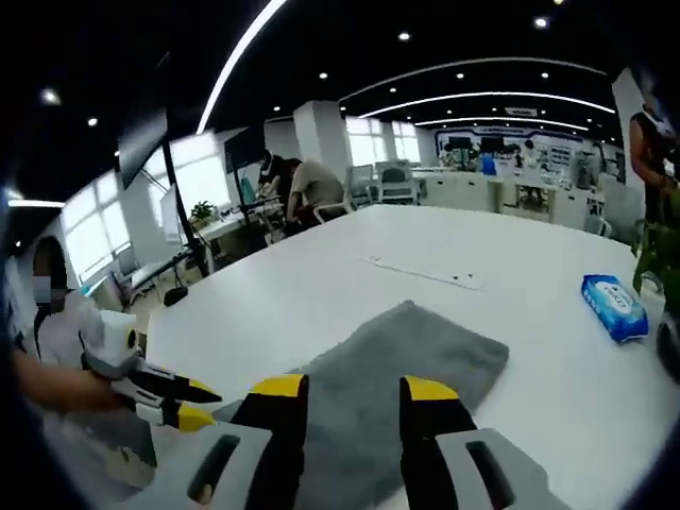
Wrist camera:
For this image, is the surface at [213, 198] less than 7 m away from the camera?
(A) No
(B) Yes
B
For this image, is the surface at [486, 415] less than 0.28 m away from the camera?
(A) No
(B) Yes
B
For this image, is the surface at [529, 232] less than 0.3 m away from the camera?
(A) Yes
(B) No
B
For this image, is the surface at [291, 199] less than 0.9 m away from the camera?
(A) No
(B) Yes
A
For this image, is the surface at [368, 91] less than 2 m away from the camera?
(A) No
(B) Yes
A
For this image, is the surface at [378, 343] less than 0.7 m away from the camera?
(A) Yes
(B) No
A
